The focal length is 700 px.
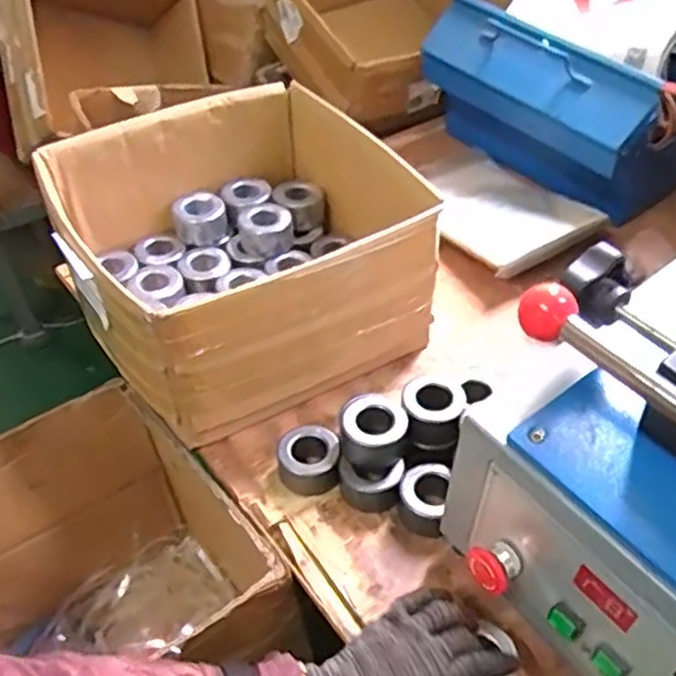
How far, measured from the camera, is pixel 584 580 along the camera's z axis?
1.481 feet

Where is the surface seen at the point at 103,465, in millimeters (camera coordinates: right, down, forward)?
(-268, 149, 811)

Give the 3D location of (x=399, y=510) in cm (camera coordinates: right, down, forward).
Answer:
(5.9, 16.6, 65.1)

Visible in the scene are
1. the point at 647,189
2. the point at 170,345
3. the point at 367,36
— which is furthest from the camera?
the point at 367,36

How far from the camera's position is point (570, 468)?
461 millimetres

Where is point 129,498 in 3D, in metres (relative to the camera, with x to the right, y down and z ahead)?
(-0.253, 0.198, 0.851)

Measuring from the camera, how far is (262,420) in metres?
0.734

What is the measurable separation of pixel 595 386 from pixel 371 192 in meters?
0.492

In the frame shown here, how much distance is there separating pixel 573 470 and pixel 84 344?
1.572m

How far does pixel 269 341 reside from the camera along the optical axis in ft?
2.187

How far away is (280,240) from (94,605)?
523mm

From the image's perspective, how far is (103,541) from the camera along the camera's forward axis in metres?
0.873

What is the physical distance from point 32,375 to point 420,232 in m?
1.392

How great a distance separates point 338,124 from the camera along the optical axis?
0.903 m

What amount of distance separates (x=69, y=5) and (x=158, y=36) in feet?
0.541

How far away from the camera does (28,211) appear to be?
1.664 m

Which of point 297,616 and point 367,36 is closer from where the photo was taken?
point 297,616

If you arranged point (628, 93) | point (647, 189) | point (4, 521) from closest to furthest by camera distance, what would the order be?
point (4, 521), point (628, 93), point (647, 189)

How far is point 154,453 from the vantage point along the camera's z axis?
2.749 ft

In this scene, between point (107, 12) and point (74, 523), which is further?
point (107, 12)

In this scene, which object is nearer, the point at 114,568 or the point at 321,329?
the point at 321,329

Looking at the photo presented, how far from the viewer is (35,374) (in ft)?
5.864

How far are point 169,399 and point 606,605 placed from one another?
417mm
